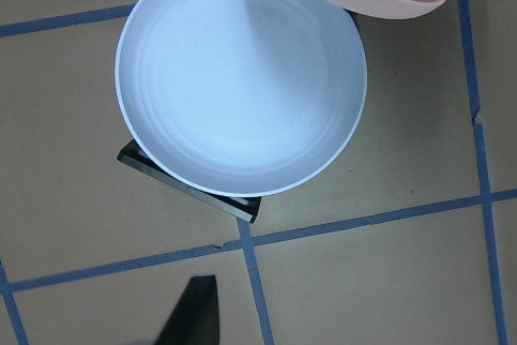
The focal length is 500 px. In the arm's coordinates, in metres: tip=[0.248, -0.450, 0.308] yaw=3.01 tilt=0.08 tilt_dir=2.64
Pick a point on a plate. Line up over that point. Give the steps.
Plate: pixel (242, 69)
Going straight down, the gripper lands at: (321, 132)
Error right in the picture ~ -0.068 m
Error up in the picture ~ 0.054 m
Picture right, in the arm's axes = (cos(yaw), sin(yaw)) = (cos(3.01), sin(3.01)) = (-0.991, 0.131)
Picture up, in the arm's axes = (-sin(yaw), cos(yaw)) = (-0.131, -0.991)
Move = error right * picture right + error up * picture up = -0.068 * (-0.991, 0.131) + 0.054 * (-0.131, -0.991) = (0.060, -0.062) m
Target = tip + move = (0.248, -0.450) + (0.060, -0.062) = (0.308, -0.512) m
Distance to move = sqrt(0.060**2 + (-0.062)**2) = 0.086 m
Lined up before the move (within 0.02 m)? 0.086 >= 0.02, so no
